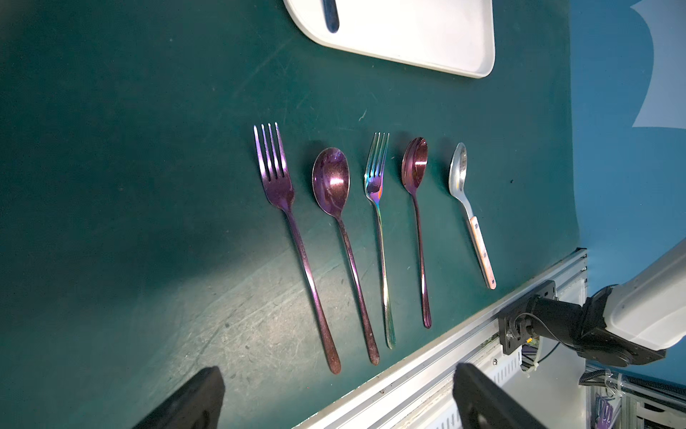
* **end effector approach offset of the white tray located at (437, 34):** 11 inches.
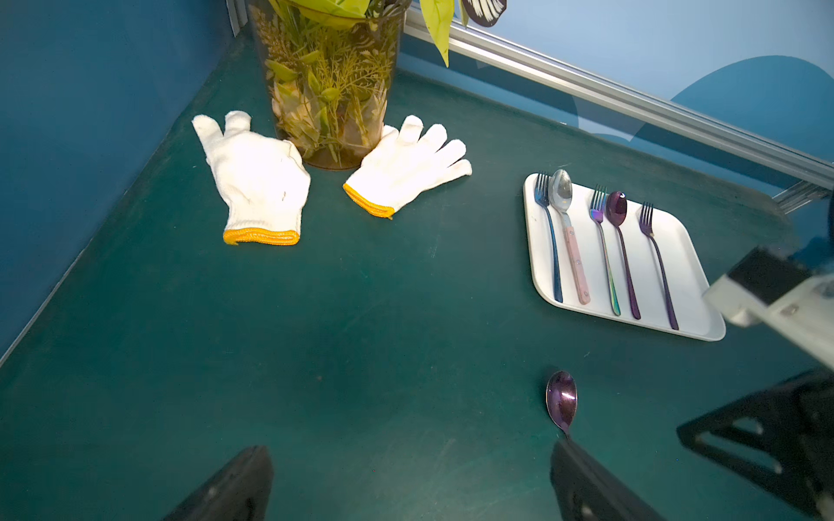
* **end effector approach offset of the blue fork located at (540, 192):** 15 inches.
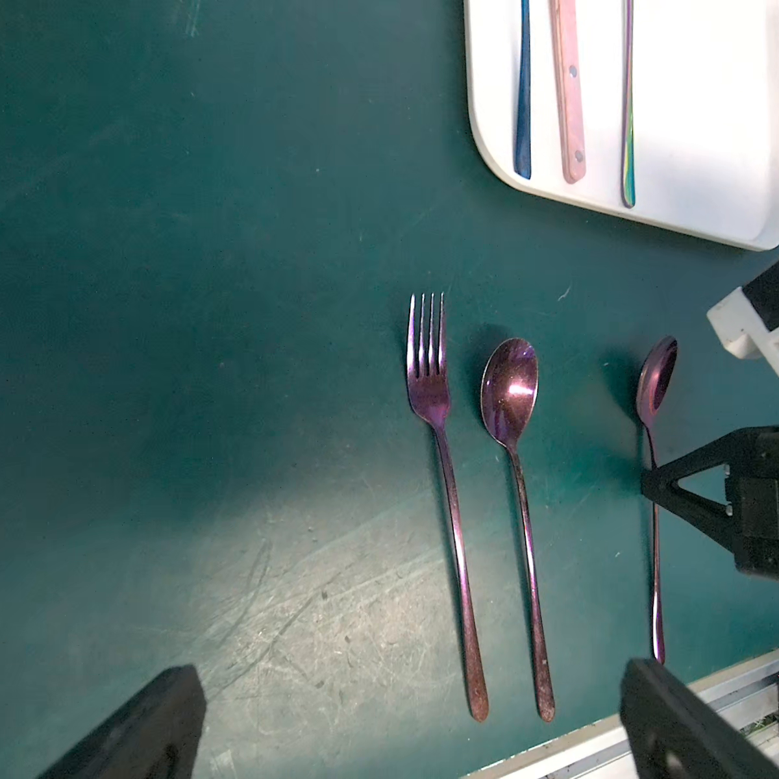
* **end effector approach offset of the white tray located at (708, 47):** 13 inches.
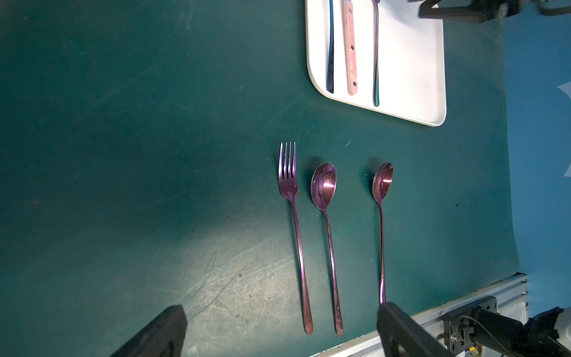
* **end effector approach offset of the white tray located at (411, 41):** 14 inches.
